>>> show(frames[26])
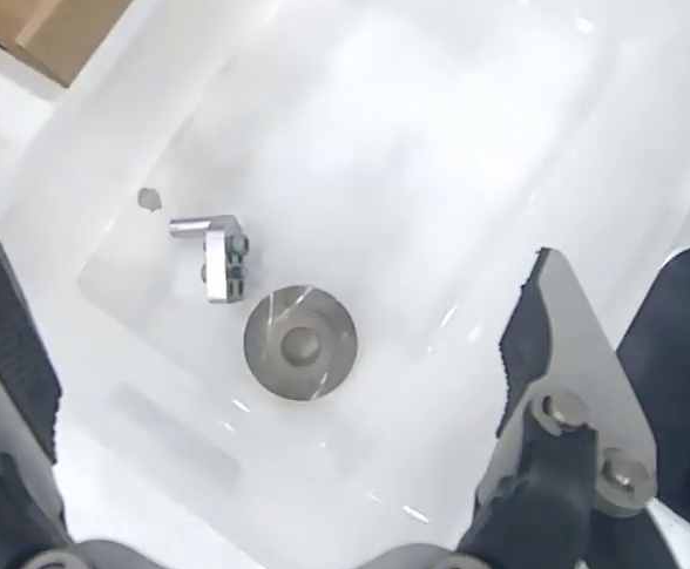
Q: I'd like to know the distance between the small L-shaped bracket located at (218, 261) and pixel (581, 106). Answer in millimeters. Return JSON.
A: {"answer_mm": 201}
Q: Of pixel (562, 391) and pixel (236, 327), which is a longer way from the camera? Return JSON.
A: {"answer": "pixel (236, 327)"}
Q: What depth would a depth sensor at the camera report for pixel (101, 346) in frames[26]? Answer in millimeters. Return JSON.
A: {"answer_mm": 268}
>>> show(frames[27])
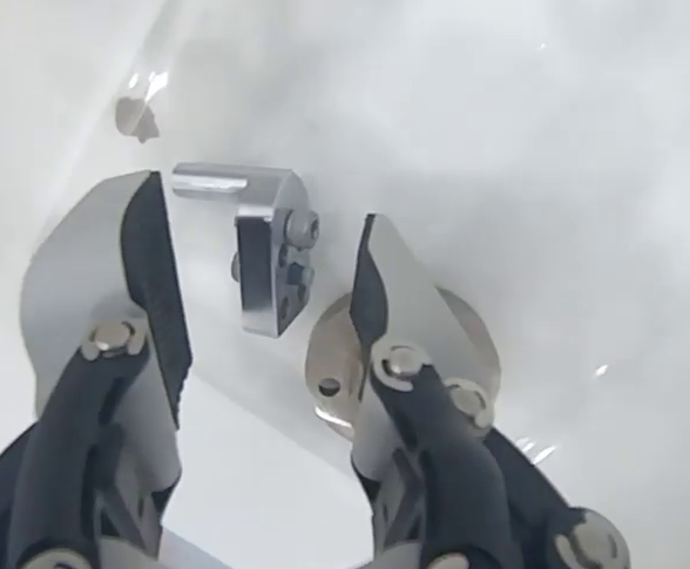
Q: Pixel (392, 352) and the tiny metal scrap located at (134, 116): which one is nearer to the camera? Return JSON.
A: {"answer": "pixel (392, 352)"}
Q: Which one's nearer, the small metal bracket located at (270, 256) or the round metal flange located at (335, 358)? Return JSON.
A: {"answer": "small metal bracket"}
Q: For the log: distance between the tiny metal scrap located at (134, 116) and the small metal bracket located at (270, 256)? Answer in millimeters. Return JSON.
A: {"answer_mm": 57}
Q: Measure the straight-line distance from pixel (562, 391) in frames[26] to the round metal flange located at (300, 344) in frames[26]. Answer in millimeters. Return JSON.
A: {"answer_mm": 188}
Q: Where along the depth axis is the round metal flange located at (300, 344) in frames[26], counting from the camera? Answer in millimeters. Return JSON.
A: {"answer_mm": 275}
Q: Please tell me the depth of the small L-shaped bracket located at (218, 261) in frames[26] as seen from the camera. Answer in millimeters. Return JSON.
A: {"answer_mm": 259}
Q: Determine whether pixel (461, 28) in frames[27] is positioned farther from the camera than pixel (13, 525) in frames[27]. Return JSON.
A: {"answer": true}
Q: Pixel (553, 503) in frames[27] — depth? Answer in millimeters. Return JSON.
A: {"answer_mm": 85}
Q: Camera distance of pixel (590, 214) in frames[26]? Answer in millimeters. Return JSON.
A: {"answer_mm": 307}
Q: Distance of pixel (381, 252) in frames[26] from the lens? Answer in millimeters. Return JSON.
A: {"answer_mm": 294}
